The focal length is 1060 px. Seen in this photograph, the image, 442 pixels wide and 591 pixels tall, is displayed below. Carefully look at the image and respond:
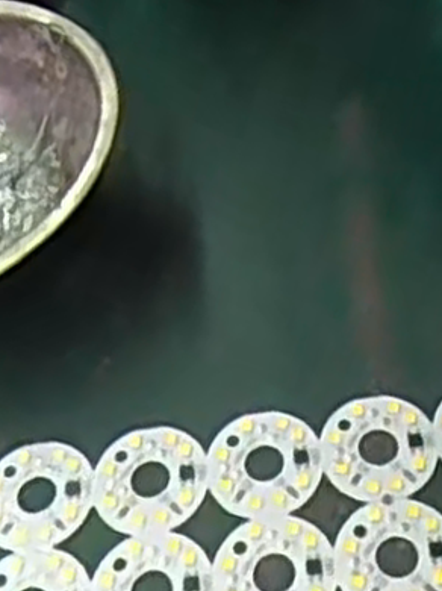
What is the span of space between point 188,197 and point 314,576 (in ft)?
0.469

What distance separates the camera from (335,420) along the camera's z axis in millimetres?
291

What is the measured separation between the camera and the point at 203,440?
29.5 cm

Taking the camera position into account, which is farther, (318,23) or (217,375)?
(318,23)

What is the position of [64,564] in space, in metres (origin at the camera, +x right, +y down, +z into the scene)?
(-0.040, 0.068, 0.279)

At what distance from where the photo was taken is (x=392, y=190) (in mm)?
338

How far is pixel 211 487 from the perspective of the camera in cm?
28.6

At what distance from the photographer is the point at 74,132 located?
1.165ft

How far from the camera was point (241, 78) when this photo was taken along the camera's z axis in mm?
388

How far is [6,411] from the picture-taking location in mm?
311

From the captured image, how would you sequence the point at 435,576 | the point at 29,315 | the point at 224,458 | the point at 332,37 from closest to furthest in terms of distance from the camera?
1. the point at 435,576
2. the point at 224,458
3. the point at 29,315
4. the point at 332,37

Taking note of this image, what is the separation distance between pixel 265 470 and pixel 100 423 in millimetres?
50

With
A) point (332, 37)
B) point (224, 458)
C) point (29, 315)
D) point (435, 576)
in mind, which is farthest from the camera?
point (332, 37)

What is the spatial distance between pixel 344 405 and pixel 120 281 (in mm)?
89

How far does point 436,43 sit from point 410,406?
0.149 m

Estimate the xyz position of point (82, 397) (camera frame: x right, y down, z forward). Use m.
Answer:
(-0.040, 0.029, 0.311)

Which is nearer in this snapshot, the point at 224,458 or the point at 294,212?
the point at 224,458

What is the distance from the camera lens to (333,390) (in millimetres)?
297

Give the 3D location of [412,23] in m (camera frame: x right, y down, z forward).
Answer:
(0.070, -0.100, 0.380)

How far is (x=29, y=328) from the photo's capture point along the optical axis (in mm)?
333

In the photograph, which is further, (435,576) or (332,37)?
(332,37)

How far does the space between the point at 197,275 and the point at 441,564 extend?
0.397ft
